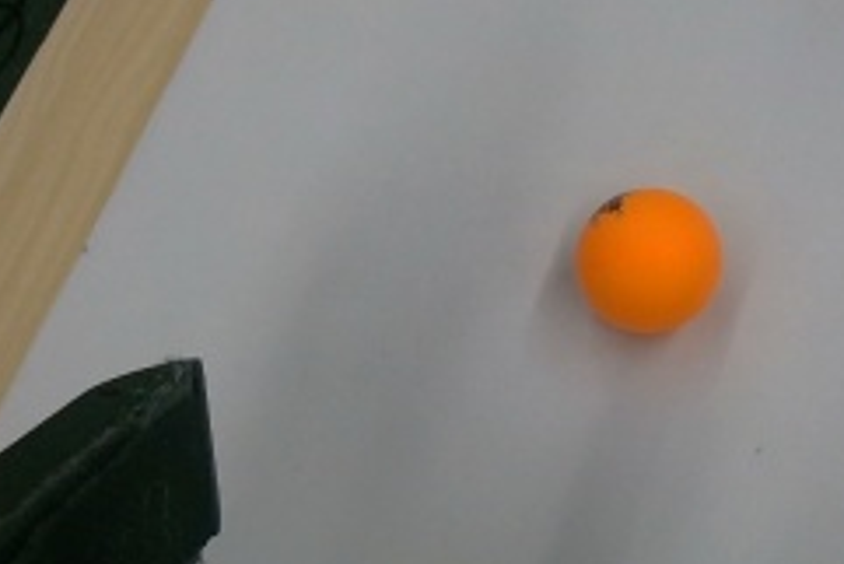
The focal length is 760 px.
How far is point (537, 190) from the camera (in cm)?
25.2
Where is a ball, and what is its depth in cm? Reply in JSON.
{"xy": [653, 260], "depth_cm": 19.8}
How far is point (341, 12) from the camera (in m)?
0.289
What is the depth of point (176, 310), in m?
0.266
